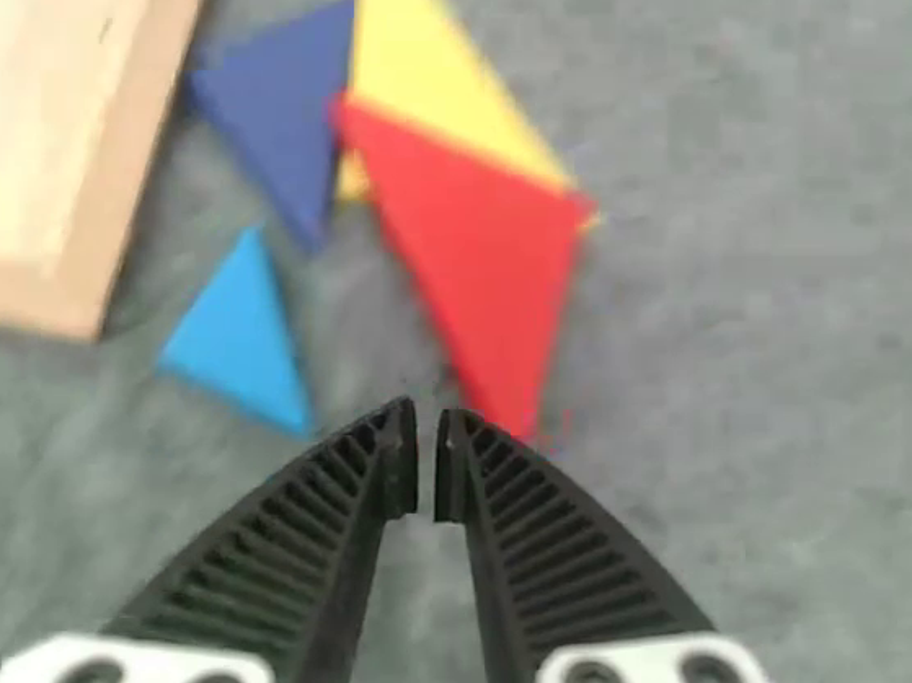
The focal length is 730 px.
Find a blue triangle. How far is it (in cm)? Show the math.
Location: (268, 93)
Opposite edges: (197, 108), (330, 124)
Span in the image = √((330 - 197)² + (124 - 108)²) = 134 px
Physical span ≈ 3.0 cm
Distance = focal length × physical span / span in the image = 730 × 3.0 / 134 = 16.3 cm
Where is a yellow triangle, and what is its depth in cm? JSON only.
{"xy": [416, 64], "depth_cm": 18.4}
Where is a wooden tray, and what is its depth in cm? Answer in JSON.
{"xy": [69, 10], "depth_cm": 15.9}
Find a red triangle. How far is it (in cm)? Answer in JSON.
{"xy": [485, 238], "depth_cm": 17.7}
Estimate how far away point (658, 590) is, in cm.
8.6
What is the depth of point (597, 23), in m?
0.216
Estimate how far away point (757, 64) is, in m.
0.238
